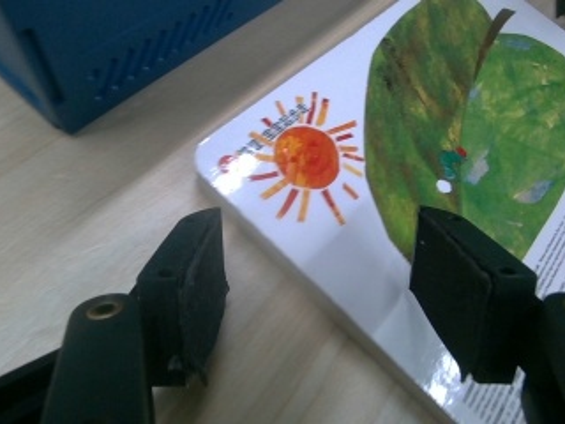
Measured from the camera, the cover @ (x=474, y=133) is 0.146 meters away.
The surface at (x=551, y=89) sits 0.164 meters from the camera.
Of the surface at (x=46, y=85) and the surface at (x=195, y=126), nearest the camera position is the surface at (x=46, y=85).
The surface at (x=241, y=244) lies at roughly 0.123 meters from the camera.
